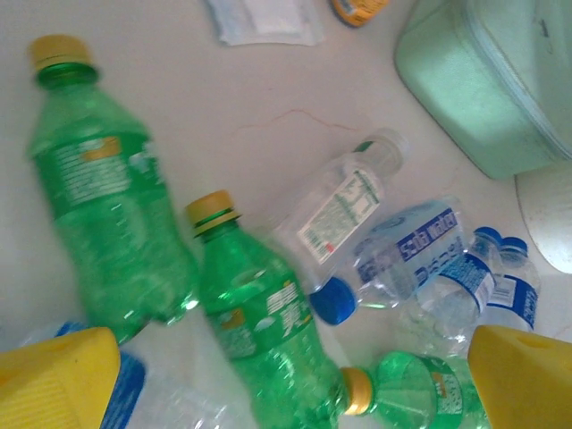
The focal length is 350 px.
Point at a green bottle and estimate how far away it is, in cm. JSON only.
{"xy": [259, 331], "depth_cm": 19.2}
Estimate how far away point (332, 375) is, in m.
0.216
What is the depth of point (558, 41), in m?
0.405
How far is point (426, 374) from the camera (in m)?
0.253
